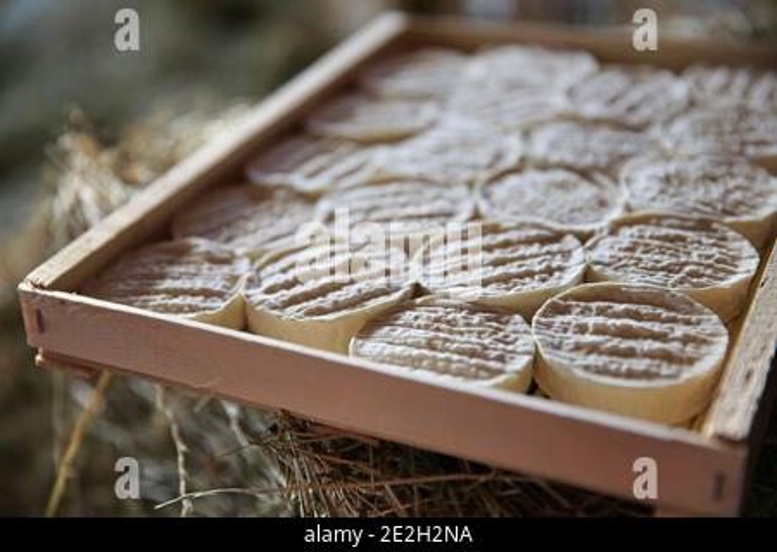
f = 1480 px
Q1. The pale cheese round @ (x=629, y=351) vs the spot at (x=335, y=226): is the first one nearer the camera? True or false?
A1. True.

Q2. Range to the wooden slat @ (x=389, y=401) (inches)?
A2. 21.3 in.

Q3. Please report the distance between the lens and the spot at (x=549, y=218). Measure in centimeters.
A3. 65.8 cm.

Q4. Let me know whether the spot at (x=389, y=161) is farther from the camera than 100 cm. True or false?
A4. False.

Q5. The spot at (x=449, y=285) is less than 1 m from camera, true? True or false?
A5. True.

